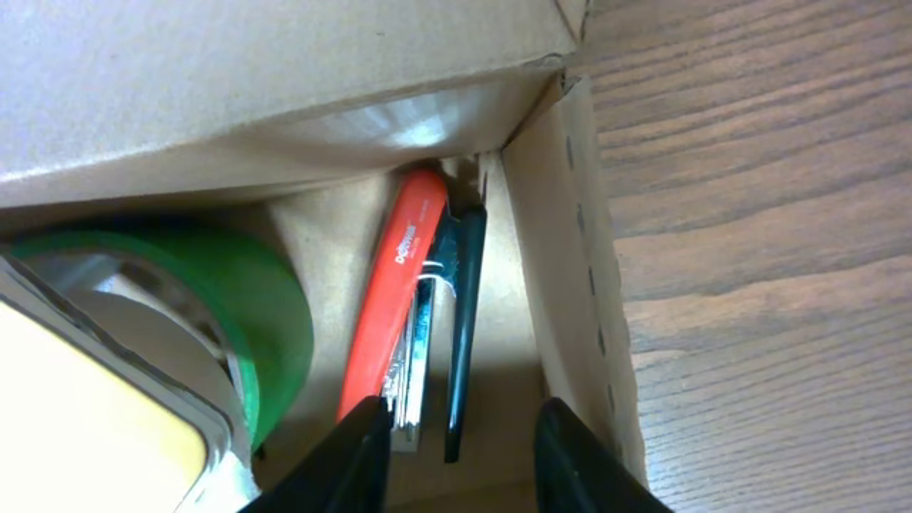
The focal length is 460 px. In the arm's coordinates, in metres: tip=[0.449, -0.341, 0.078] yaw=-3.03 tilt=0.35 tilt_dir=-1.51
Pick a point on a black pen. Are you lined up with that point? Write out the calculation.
Black pen: pixel (463, 328)
Where the gripper would land: (453, 332)
Gap right in the image: about 0.003 m
Gap up in the image: about 0.002 m
Image right, in the arm's axes = (cos(yaw), sin(yaw)) = (cos(-3.03), sin(-3.03)) = (-0.994, -0.111)
Image up, in the arm's axes = (-sin(yaw), cos(yaw)) = (0.111, -0.994)
Move = gap right * image right + gap up * image up = 0.003 * (-0.994, -0.111) + 0.002 * (0.111, -0.994) = (-0.003, -0.002) m
New position = tip + move = (0.449, -0.341) + (-0.003, -0.002) = (0.446, -0.343) m
Length of the move = sqrt((-0.003)^2 + (-0.002)^2) = 0.004 m
Lined up (within 0.02 m)? 0.004 < 0.02, so yes
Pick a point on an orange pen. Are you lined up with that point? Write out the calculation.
Orange pen: pixel (392, 308)
Where the gripper would land: (453, 332)
Gap right in the image: about -0.020 m
Gap up in the image: about 0.011 m
Image right, in the arm's axes = (cos(yaw), sin(yaw)) = (cos(-3.03), sin(-3.03)) = (-0.994, -0.111)
Image up, in the arm's axes = (-sin(yaw), cos(yaw)) = (0.111, -0.994)
Move = gap right * image right + gap up * image up = -0.020 * (-0.994, -0.111) + 0.011 * (0.111, -0.994) = (0.021, -0.009) m
New position = tip + move = (0.449, -0.341) + (0.021, -0.009) = (0.470, -0.350) m
Length of the move = sqrt(0.021^2 + (-0.009)^2) = 0.023 m
Lined up (within 0.02 m)? 0.023 >= 0.02, so no
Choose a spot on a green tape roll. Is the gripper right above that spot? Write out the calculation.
Green tape roll: pixel (264, 308)
Where the gripper would land: (453, 332)
Gap right in the image: about -0.059 m
Gap up in the image: about 0.012 m
Image right, in the arm's axes = (cos(yaw), sin(yaw)) = (cos(-3.03), sin(-3.03)) = (-0.994, -0.111)
Image up, in the arm's axes = (-sin(yaw), cos(yaw)) = (0.111, -0.994)
Move = gap right * image right + gap up * image up = -0.059 * (-0.994, -0.111) + 0.012 * (0.111, -0.994) = (0.060, -0.005) m
New position = tip + move = (0.449, -0.341) + (0.060, -0.005) = (0.509, -0.346) m
Length of the move = sqrt(0.060^2 + (-0.005)^2) = 0.060 m
Lined up (within 0.02 m)? 0.060 >= 0.02, so no
